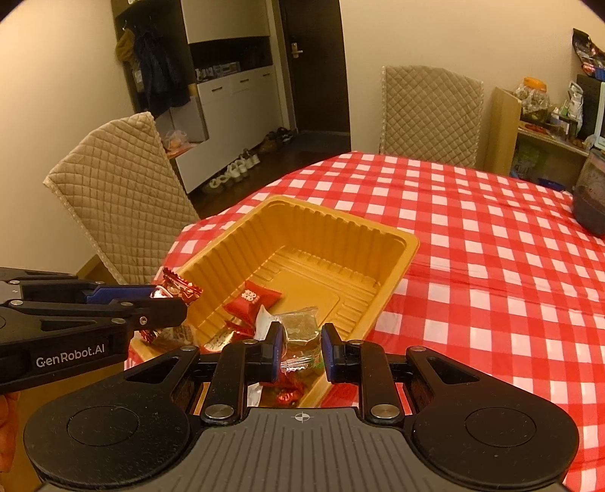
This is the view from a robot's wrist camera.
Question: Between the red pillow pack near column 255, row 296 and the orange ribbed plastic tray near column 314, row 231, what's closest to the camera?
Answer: The red pillow pack

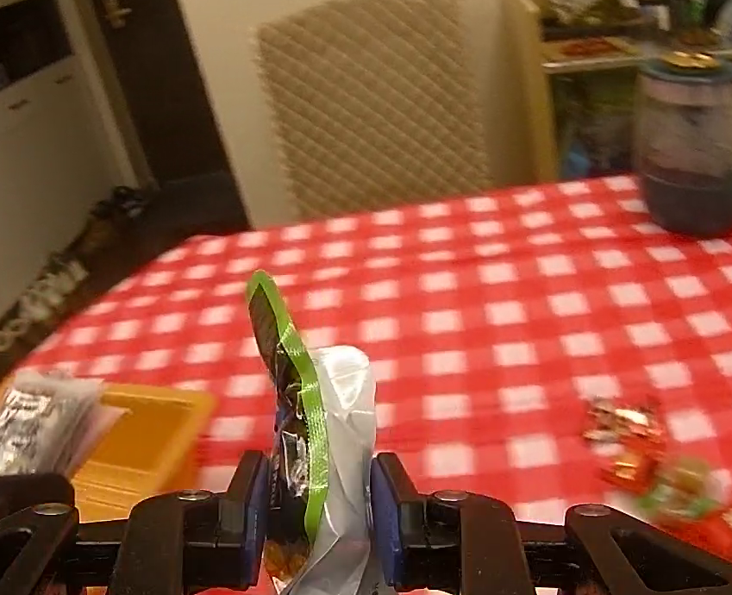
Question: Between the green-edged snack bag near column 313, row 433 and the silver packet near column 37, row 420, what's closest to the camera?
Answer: The green-edged snack bag

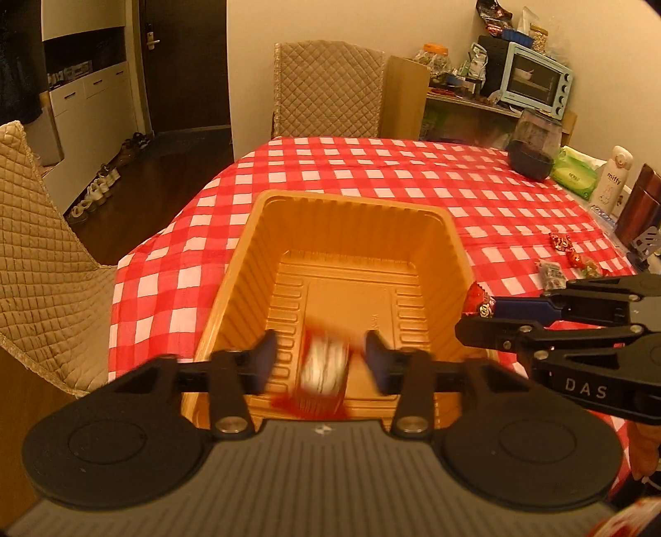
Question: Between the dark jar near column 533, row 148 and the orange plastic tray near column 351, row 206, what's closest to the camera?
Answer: The orange plastic tray

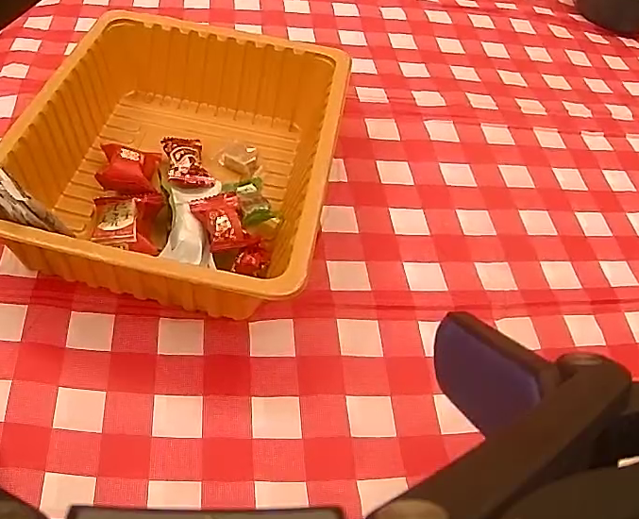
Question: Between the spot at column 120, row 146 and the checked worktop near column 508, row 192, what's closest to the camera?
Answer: The spot at column 120, row 146

